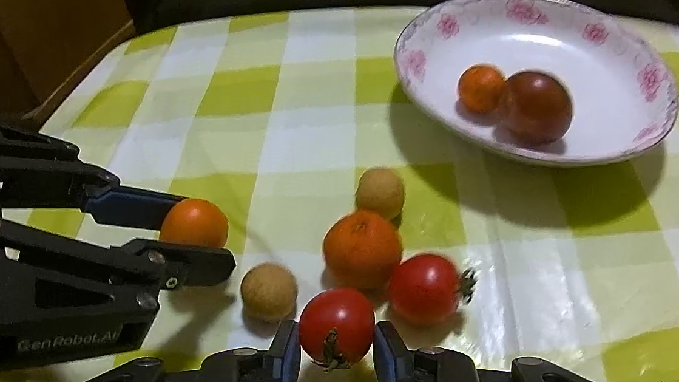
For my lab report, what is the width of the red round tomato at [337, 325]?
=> 24 mm
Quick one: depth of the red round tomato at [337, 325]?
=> 136 mm
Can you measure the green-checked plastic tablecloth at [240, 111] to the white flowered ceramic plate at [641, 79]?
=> 271 mm
